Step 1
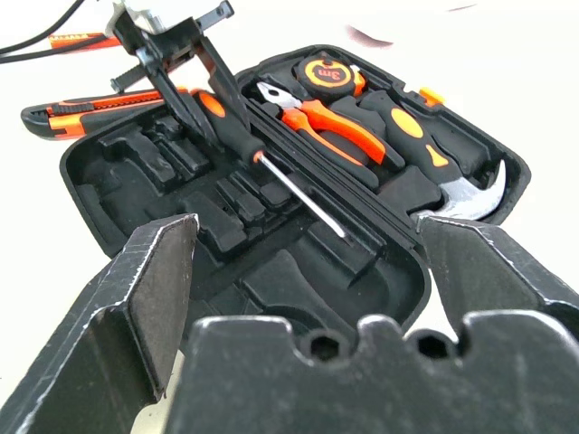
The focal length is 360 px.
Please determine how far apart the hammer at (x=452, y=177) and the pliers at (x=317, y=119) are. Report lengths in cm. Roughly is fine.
12 centimeters

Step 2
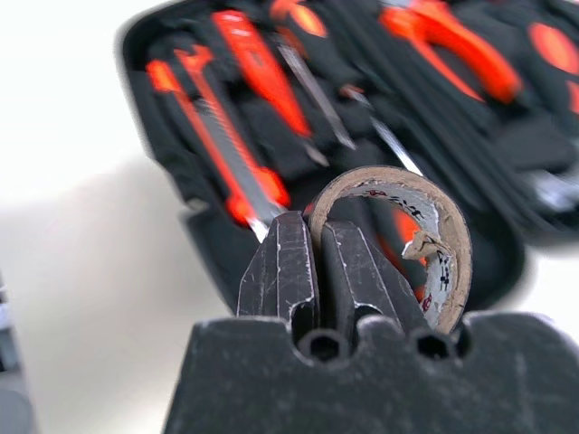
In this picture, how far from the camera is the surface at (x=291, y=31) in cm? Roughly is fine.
23 centimeters

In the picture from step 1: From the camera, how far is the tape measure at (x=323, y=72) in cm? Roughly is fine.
34 centimeters

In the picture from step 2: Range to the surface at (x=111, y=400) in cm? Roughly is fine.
17 centimeters

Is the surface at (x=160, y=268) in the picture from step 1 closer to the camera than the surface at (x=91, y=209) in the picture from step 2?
Yep

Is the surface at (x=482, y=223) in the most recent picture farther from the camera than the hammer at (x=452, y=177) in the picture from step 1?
Nope

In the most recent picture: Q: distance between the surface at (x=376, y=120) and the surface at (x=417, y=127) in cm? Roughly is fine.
2 centimeters

